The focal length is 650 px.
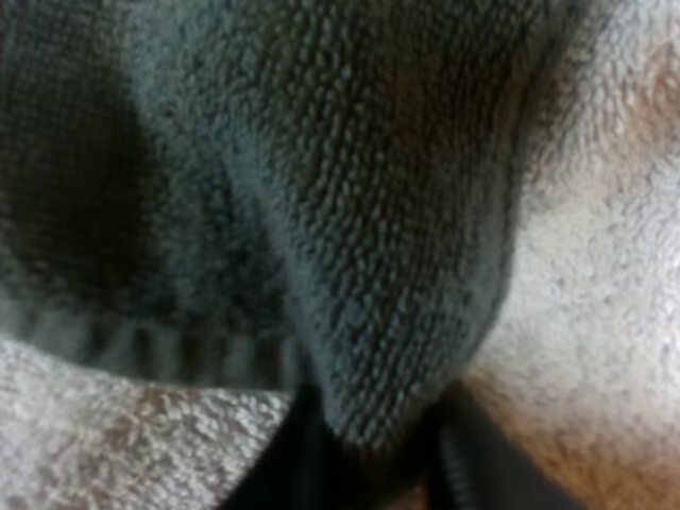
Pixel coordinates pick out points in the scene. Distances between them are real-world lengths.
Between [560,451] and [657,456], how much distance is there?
16 mm

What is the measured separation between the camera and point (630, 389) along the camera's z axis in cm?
10.6

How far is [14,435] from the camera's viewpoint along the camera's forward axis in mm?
106

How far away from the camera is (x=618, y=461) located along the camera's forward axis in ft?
0.355

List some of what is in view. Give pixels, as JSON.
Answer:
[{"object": "towel", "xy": [372, 267]}]

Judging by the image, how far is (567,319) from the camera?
0.104 m

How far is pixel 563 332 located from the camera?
10.4cm

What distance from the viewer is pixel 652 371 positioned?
10.5cm

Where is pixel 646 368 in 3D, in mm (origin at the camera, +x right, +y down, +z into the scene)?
(47, 16, 105)

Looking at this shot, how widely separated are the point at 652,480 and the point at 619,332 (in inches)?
1.04

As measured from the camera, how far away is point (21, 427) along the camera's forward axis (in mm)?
104

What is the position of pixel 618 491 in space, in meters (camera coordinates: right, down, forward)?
(0.044, 0.038, 0.109)

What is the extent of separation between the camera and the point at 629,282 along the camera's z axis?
0.103 meters
